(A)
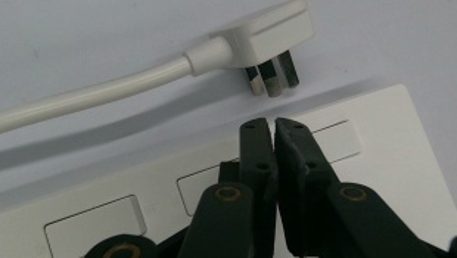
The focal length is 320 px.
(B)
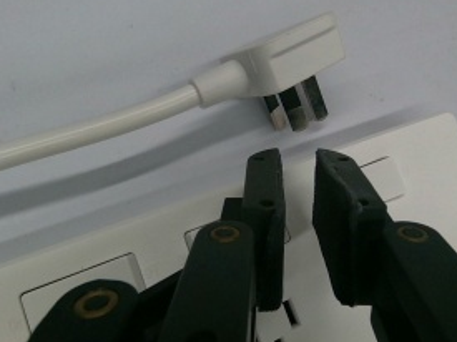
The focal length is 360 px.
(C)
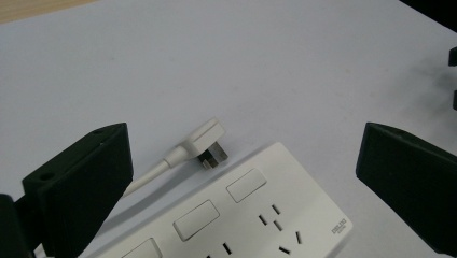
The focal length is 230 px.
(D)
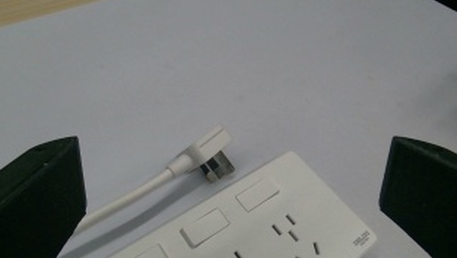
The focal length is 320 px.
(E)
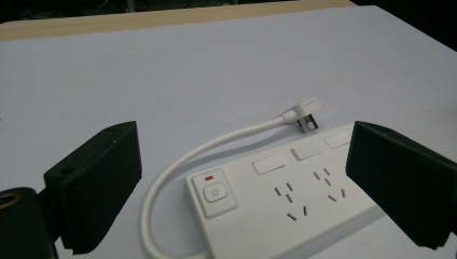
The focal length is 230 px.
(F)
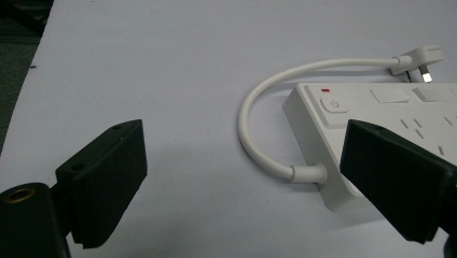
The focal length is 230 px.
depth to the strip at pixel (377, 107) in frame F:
17 cm
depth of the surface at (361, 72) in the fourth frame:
36 cm
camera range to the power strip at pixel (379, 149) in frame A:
13 cm
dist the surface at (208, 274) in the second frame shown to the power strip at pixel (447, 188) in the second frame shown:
10 cm
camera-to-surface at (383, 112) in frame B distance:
15 cm
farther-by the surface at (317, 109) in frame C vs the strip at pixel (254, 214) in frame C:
9 cm
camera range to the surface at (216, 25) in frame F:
24 cm
